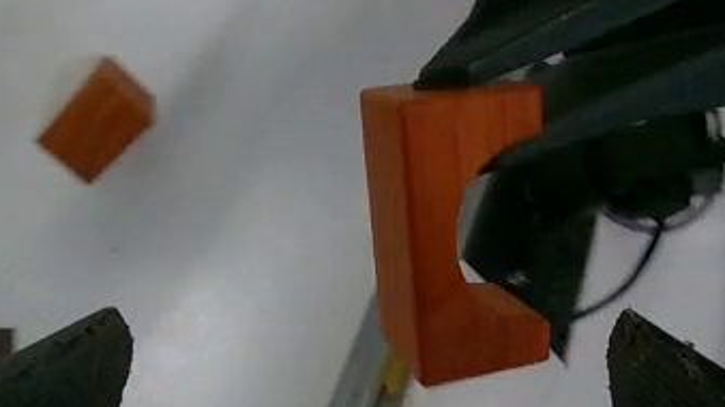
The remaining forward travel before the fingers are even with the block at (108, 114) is 186 mm.
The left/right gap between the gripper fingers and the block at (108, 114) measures 120 mm to the left.
